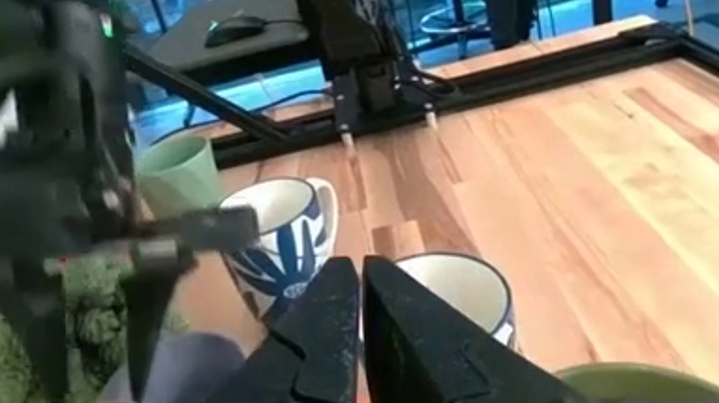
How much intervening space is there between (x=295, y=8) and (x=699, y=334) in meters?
0.960

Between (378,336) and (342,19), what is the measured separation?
2.071 feet

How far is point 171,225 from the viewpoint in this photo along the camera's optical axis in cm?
30.0

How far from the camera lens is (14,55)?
255 mm

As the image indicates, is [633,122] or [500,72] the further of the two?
[500,72]

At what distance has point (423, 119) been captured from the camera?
2.562ft

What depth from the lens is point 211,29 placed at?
124.9 centimetres

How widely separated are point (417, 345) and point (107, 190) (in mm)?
240

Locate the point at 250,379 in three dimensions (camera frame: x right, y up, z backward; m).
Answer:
(-0.011, -0.019, -0.064)

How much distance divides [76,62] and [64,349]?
0.152 m

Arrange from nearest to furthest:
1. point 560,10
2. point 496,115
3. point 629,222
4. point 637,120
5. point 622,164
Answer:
1. point 629,222
2. point 622,164
3. point 637,120
4. point 496,115
5. point 560,10

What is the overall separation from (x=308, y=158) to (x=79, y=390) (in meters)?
0.468

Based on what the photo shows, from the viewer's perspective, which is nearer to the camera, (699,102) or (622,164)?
(622,164)

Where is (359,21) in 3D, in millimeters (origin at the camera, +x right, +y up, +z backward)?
(-1, 203, -682)

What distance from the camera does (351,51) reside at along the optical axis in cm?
72.3

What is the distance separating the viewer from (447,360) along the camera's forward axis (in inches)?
2.74

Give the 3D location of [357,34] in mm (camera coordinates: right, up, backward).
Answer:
(-4, 193, -699)

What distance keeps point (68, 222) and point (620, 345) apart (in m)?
0.346

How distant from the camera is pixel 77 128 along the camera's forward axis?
0.286 meters

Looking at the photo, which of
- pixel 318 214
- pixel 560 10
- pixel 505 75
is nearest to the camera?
pixel 318 214

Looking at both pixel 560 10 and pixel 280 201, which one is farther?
pixel 560 10

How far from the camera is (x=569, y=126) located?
0.686 m

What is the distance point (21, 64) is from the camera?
0.848 feet
